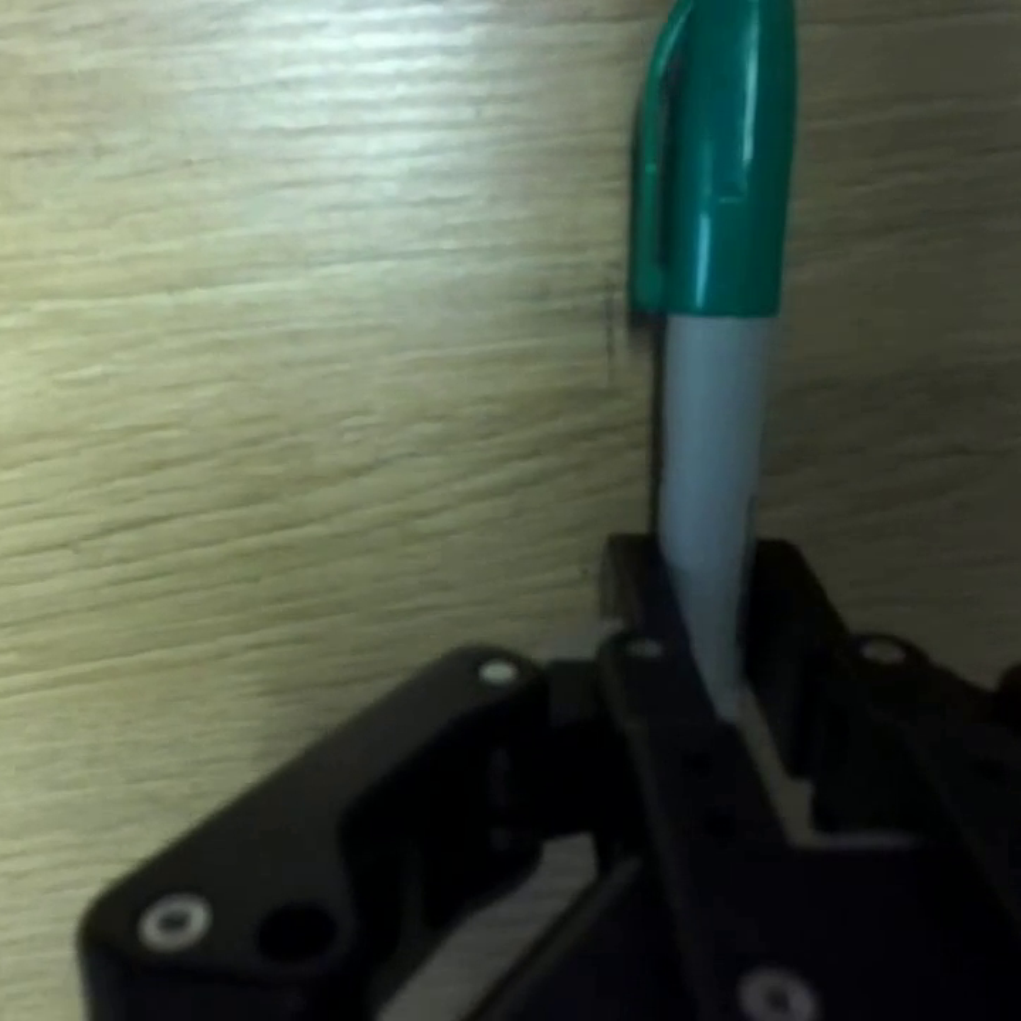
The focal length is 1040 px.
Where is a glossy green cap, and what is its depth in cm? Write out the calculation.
Location: (728, 170)
Opposite edges: (636, 152), (792, 160)
Apparent size = sqrt((792 - 636)**2 + (160 - 152)**2) = 156 px
Real size ~ 2.3 cm
Depth = focal length * real size / apparent size = 1040 * 2.3 / 156 = 15.3 cm
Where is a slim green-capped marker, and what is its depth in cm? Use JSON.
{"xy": [718, 370], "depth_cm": 15.1}
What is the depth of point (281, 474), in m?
0.182
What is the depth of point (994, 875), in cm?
8.4
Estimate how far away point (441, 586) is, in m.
0.189
